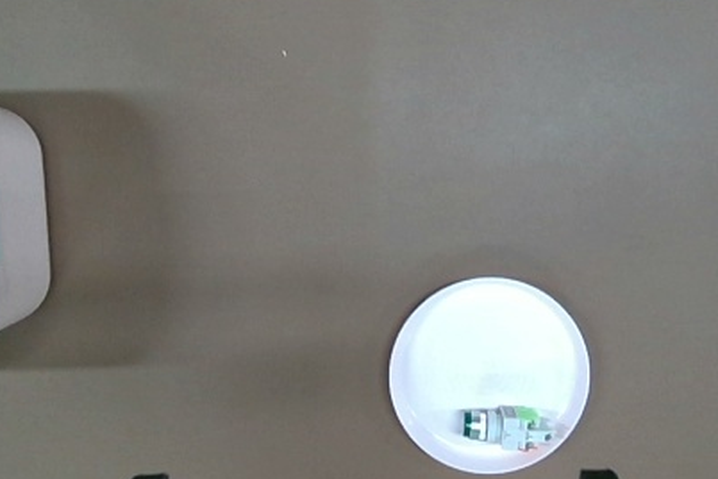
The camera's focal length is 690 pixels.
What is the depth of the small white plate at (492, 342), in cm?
63.8
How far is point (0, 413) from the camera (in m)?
0.653
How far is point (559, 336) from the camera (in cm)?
63.9
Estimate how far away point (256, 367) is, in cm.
64.9
